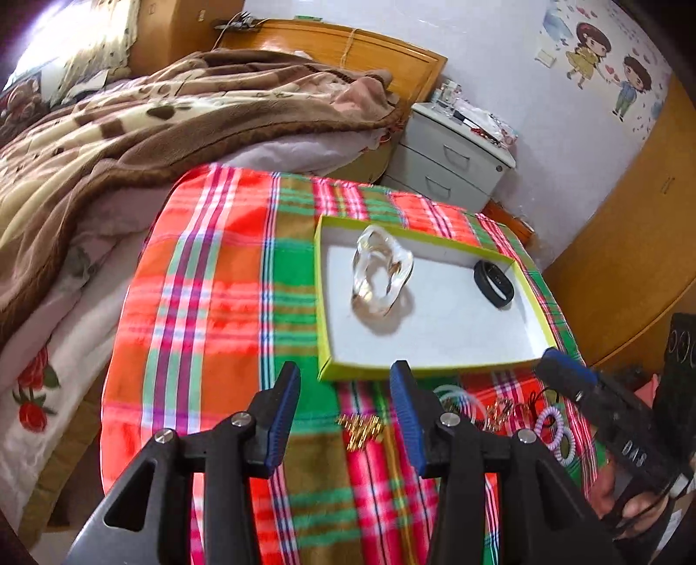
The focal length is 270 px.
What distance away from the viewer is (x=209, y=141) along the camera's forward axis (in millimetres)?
354

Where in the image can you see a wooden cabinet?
[631,244]

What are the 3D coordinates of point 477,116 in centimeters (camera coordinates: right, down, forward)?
(52.5, -71.7, 77.3)

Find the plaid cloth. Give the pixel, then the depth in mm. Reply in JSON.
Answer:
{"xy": [209, 304], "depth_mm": 190}

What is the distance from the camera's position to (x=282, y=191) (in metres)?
0.289

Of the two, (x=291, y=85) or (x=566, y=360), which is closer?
(x=566, y=360)

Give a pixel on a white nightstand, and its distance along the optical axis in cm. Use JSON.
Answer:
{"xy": [453, 161], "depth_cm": 78.0}

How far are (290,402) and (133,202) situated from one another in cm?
37.3

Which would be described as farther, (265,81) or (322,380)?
(265,81)

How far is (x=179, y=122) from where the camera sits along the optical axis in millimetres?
322

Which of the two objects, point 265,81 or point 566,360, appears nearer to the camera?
point 566,360

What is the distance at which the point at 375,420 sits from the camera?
177mm

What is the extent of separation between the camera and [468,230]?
1.204ft

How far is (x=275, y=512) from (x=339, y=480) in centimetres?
4.8

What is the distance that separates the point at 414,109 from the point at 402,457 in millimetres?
935

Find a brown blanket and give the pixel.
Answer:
[131,131]

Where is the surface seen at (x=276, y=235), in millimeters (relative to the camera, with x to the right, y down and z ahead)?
(-66, -63, 254)

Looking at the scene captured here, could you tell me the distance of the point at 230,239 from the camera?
23.1 centimetres

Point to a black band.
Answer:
(494,285)

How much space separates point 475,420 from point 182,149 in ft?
1.724

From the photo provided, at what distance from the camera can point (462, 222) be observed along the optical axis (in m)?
0.375

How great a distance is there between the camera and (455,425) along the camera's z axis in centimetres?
7.2
